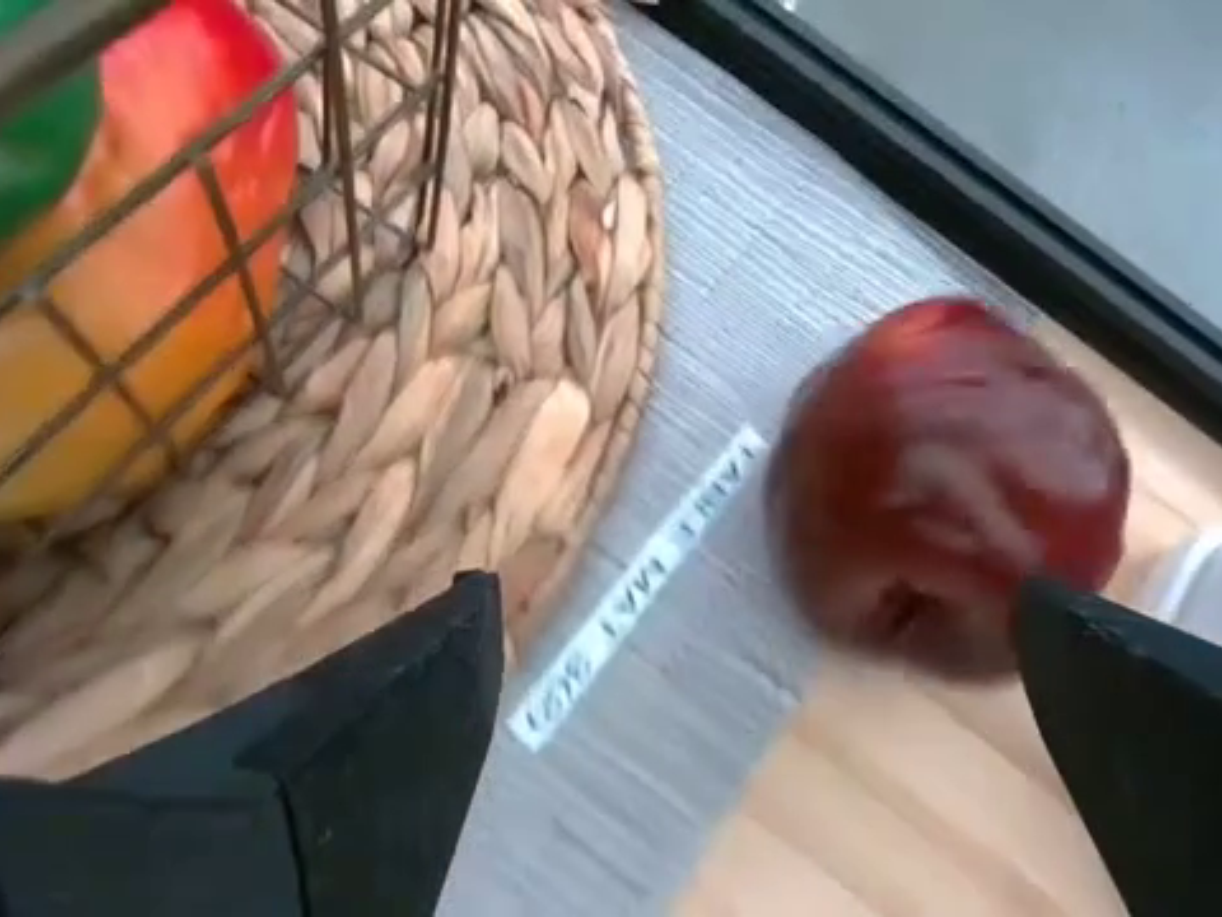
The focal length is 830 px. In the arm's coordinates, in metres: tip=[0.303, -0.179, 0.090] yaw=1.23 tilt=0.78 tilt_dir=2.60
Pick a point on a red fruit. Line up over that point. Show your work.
Red fruit: at (950, 467)
Spot straight below the gripper: (658, 699)
Error right in the image ≈ 0.051 m
Error up in the image ≈ 0.041 m
Image right, in the arm's axes = (cos(yaw), sin(yaw)) = (cos(1.23), sin(1.23)) = (0.334, 0.942)
Image up, in the arm's axes = (-sin(yaw), cos(yaw)) = (-0.942, 0.334)
Move = error right · image right + error up · image up = 0.051 · (0.334, 0.942) + 0.041 · (-0.942, 0.334) = (-0.022, 0.062) m
New position = tip + move = (0.303, -0.179) + (-0.022, 0.062) = (0.281, -0.117) m
Distance to move = √((-0.022)² + 0.062²) = 0.066 m
Lined up before the move (within 0.02 m)? 0.066 ≥ 0.02, so no
